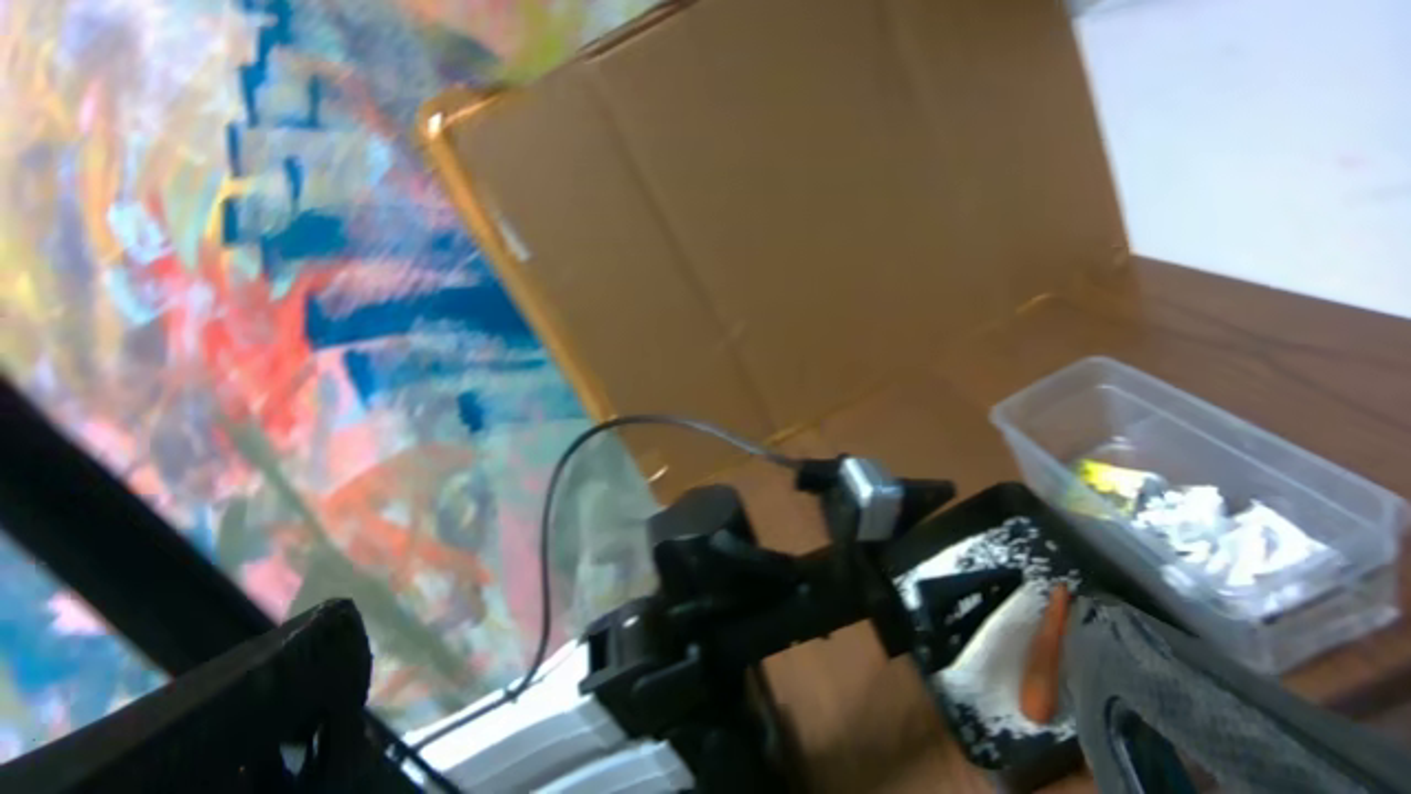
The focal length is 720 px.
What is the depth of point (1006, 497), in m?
0.721
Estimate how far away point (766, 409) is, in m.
1.078
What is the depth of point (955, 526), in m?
0.737
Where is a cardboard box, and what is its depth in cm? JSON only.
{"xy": [790, 186], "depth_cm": 97.0}
